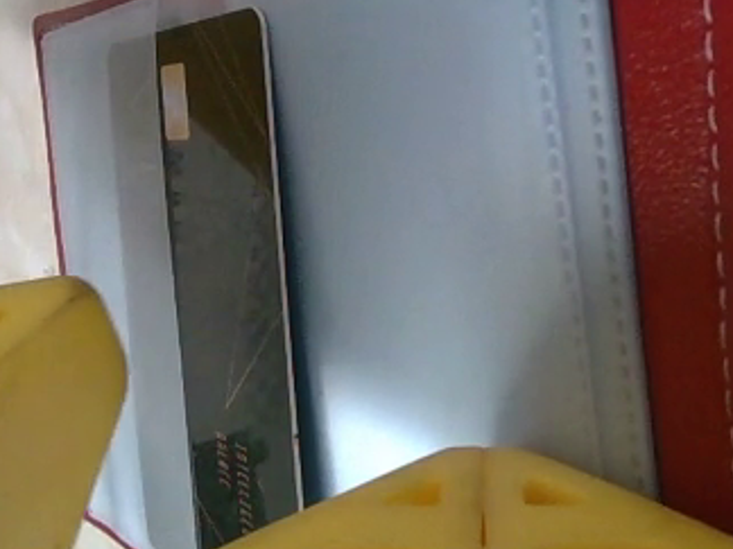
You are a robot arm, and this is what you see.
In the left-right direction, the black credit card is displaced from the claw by 3.8 cm left.
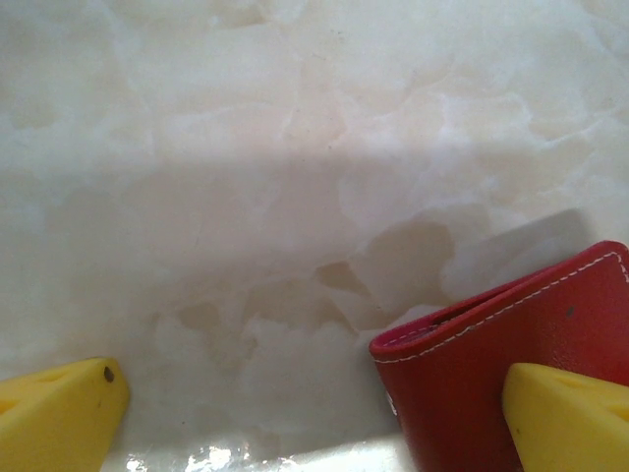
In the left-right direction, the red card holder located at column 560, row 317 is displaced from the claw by 6.2 cm right.
